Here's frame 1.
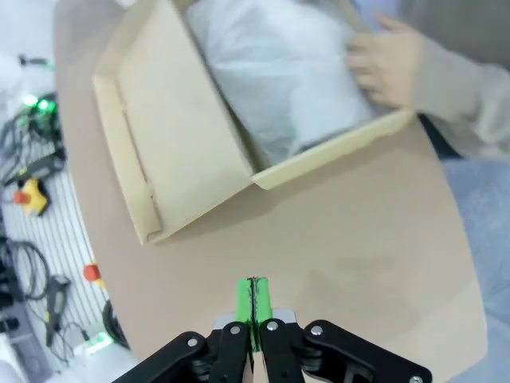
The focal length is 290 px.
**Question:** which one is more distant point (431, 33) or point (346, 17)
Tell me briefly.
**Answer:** Point (431, 33).

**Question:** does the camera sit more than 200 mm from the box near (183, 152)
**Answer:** Yes.

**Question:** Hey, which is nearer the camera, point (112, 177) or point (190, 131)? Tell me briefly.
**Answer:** Point (190, 131), I think.

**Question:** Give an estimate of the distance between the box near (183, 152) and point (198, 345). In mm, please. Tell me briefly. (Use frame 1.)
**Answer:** They're about 312 mm apart.

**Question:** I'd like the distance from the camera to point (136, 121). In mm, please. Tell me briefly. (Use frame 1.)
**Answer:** I'd say 454 mm.

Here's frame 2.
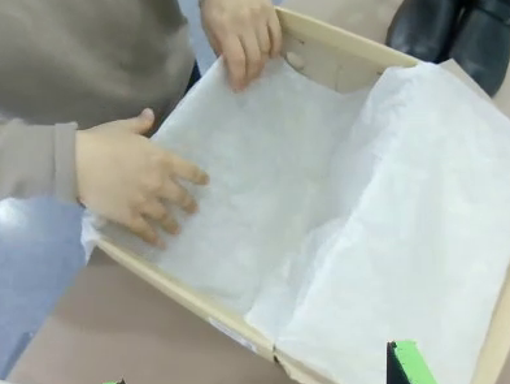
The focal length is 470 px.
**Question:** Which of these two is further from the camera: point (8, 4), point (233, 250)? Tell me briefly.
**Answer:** Point (233, 250) is further away.

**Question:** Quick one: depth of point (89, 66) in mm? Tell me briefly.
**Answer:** 544 mm or so.

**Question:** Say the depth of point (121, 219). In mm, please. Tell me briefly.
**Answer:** About 440 mm from the camera.

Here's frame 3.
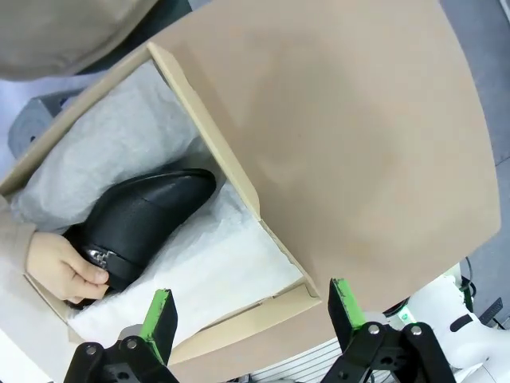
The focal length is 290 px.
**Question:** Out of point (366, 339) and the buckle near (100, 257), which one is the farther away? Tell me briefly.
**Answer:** The buckle near (100, 257) is further.

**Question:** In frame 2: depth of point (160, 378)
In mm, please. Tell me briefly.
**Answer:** That's 477 mm.

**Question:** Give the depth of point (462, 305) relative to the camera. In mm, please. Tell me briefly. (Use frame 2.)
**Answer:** It's roughly 442 mm from the lens.

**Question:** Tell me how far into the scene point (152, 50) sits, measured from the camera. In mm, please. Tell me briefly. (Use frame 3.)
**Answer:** 242 mm.

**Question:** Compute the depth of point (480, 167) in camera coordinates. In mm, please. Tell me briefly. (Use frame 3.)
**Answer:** About 412 mm.

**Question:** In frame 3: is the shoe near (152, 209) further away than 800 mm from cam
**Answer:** No.

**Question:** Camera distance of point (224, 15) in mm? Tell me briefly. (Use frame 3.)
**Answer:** That's 333 mm.

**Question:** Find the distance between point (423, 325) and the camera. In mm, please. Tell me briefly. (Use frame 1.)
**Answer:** Its depth is about 361 mm.

